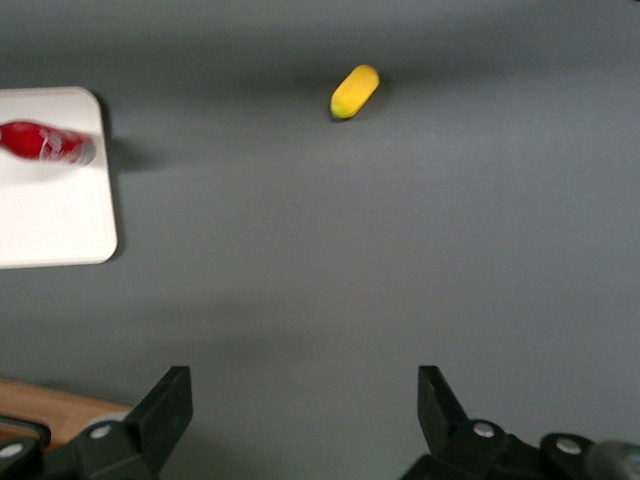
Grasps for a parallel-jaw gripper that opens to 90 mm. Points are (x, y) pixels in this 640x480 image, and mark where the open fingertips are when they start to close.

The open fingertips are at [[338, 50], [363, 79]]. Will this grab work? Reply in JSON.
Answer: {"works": false, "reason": "finger_hits_object"}

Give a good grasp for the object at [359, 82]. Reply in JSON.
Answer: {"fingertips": [[337, 80], [368, 109]]}

